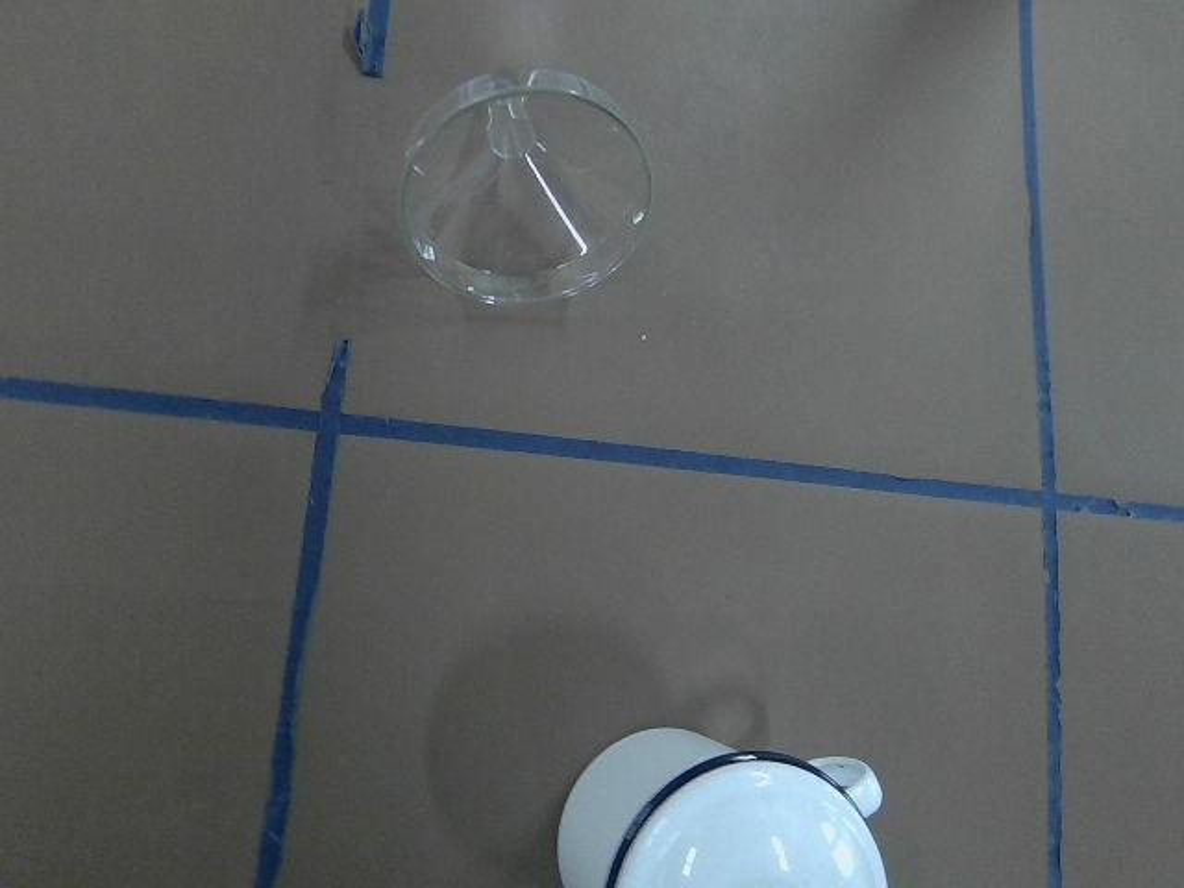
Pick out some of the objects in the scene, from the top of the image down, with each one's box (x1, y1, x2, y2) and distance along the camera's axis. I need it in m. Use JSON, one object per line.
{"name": "clear glass funnel", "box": [401, 68, 651, 303], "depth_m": 0.435}
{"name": "white enamel mug", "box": [557, 727, 886, 888], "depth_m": 0.307}

